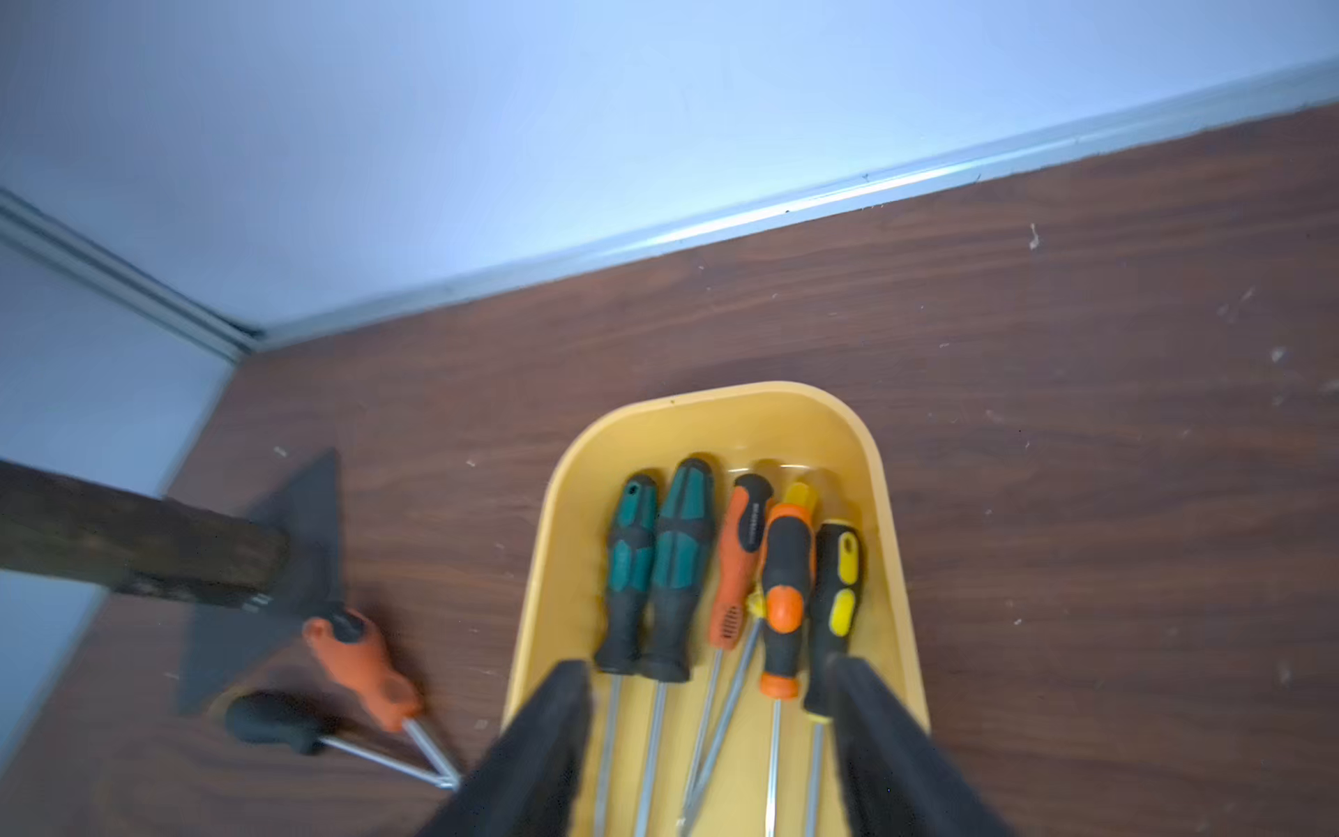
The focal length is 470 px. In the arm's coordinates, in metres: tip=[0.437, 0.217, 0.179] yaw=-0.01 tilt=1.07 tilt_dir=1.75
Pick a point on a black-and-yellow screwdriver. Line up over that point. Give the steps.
Black-and-yellow screwdriver: at (839, 577)
Spot straight below the gripper: (812, 727)
Gap right in the image ≈ 0.022 m
Gap up in the image ≈ 0.055 m
Image right, in the arm's axes = (cos(yaw), sin(yaw)) = (cos(-0.01), sin(-0.01)) = (1.000, -0.010)
Image up, in the arm's axes = (-sin(yaw), cos(yaw)) = (0.010, 1.000)
Move = gap right × image right + gap up × image up = 0.022 × (1.000, -0.010) + 0.055 × (0.010, 1.000) = (0.023, 0.055) m
New position = tip + move = (0.437, 0.217) + (0.023, 0.055) = (0.460, 0.272) m
Length of the move = √(0.023² + 0.055²) = 0.060 m
Lined up to begin with (within 0.02 m)? 0.060 ≥ 0.02, so no
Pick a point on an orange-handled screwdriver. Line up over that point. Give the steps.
Orange-handled screwdriver: at (346, 643)
Spot straight below the gripper: (812, 727)
Gap right in the image ≈ -0.277 m
Gap up in the image ≈ 0.039 m
Image right, in the arm's axes = (cos(yaw), sin(yaw)) = (cos(-0.01), sin(-0.01)) = (1.000, -0.010)
Image up, in the arm's axes = (-sin(yaw), cos(yaw)) = (0.010, 1.000)
Move = gap right × image right + gap up × image up = -0.277 × (1.000, -0.010) + 0.039 × (0.010, 1.000) = (-0.277, 0.042) m
New position = tip + move = (0.437, 0.217) + (-0.277, 0.042) = (0.160, 0.259) m
Length of the move = √((-0.277)² + 0.042²) = 0.280 m
Lined up to begin with (within 0.02 m)? 0.280 ≥ 0.02, so no
